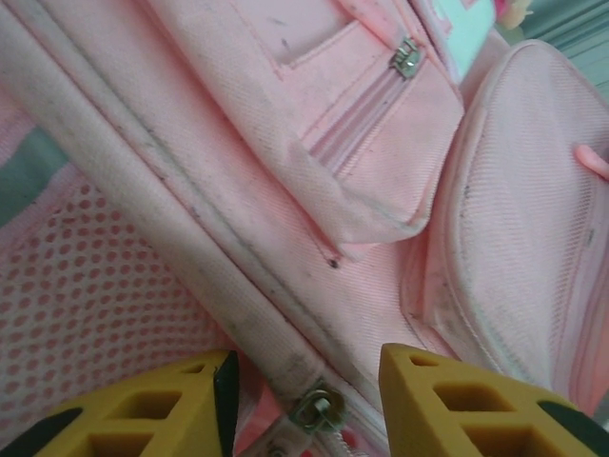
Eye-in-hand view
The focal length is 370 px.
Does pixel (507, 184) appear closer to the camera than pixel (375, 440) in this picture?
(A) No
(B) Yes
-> A
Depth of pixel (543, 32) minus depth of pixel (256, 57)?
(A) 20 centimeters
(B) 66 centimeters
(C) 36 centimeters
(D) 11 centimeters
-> B
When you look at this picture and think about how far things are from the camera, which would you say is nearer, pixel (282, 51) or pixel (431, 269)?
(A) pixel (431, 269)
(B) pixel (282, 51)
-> B
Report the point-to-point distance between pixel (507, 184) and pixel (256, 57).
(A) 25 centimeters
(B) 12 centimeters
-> B
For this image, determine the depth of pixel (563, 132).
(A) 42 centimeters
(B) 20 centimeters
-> B
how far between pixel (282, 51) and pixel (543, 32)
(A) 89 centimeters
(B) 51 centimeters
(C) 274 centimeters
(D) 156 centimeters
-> A
